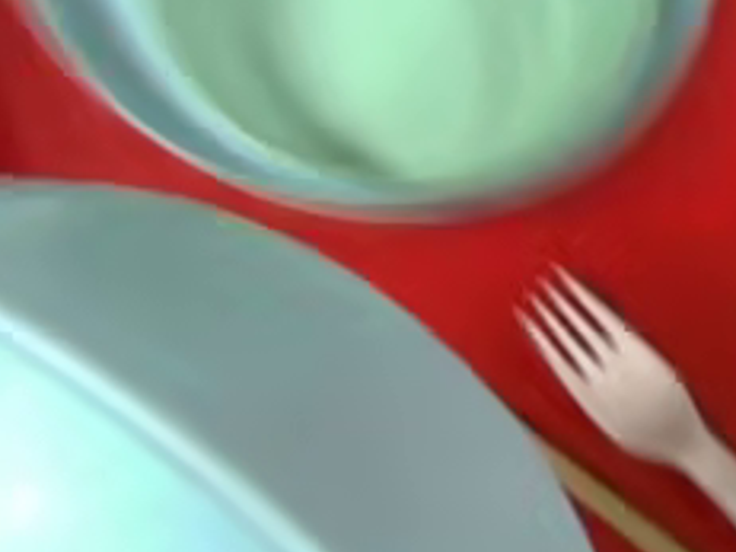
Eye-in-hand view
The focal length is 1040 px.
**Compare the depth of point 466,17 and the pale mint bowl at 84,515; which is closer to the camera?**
The pale mint bowl at 84,515.

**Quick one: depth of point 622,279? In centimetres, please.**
About 28.0 centimetres.

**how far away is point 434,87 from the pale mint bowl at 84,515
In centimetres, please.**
About 18.6 centimetres.

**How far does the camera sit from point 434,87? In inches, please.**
About 11.2 inches.

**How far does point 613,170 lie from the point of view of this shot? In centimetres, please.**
About 28.5 centimetres.

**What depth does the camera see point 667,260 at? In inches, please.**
About 11.1 inches.

